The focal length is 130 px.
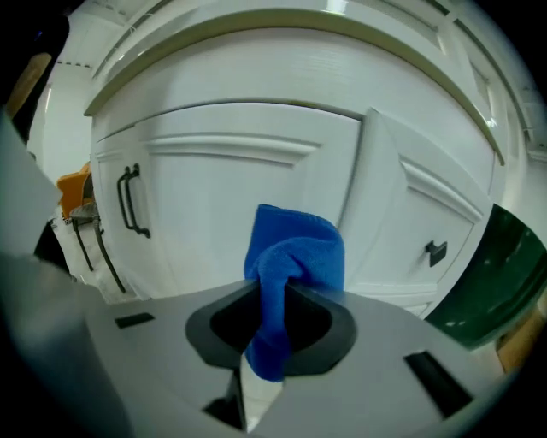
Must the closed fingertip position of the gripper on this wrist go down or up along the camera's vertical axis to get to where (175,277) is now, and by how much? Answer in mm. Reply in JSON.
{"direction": "down", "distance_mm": 71}

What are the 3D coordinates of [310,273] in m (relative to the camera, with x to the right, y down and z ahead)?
(0.028, 0.045, 0.093)

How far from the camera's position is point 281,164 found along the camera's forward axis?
0.11m

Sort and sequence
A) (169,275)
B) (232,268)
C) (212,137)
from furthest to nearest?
(169,275)
(232,268)
(212,137)

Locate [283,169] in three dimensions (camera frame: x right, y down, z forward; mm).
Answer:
(7, -41, 111)

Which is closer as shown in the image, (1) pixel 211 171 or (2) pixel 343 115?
(2) pixel 343 115

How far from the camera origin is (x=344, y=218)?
0.381ft

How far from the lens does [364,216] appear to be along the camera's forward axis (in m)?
0.11

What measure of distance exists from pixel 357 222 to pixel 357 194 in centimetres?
2.8

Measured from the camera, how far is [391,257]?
0.12m

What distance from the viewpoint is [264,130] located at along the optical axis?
0.326 feet

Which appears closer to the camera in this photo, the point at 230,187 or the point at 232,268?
the point at 230,187

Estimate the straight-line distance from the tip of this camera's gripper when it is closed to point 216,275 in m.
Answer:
0.12

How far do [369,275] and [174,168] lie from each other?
0.894 feet

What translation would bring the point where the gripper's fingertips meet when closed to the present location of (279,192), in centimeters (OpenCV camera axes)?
(1.1, -7.4, 1.3)

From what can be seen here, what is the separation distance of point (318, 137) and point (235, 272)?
7.33 inches

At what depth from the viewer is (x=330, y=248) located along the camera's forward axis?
9.5 centimetres

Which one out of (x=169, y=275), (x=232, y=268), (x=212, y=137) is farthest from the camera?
(x=169, y=275)

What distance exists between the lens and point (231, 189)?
126mm

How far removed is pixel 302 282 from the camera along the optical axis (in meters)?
0.09

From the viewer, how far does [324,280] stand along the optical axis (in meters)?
0.09

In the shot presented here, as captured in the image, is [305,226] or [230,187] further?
[230,187]

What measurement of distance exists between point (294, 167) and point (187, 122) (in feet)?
0.40

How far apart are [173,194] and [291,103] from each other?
166 millimetres

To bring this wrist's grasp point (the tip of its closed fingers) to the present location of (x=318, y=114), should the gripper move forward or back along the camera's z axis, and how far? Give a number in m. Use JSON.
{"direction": "back", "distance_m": 0.019}

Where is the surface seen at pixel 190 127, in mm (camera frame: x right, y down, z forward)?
(-89, -93, 105)

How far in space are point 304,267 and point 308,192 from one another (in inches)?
2.55
